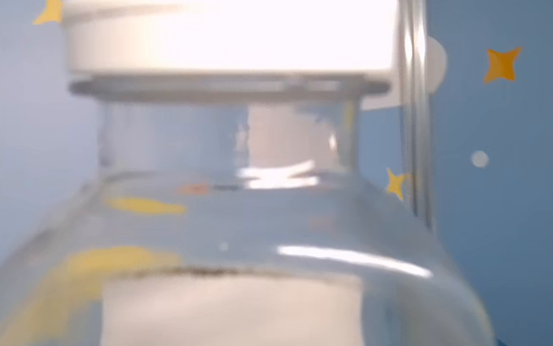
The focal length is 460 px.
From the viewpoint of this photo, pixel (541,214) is 707 millimeters away.
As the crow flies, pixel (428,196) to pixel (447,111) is 138 millimeters.
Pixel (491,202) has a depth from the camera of 758 millimeters.
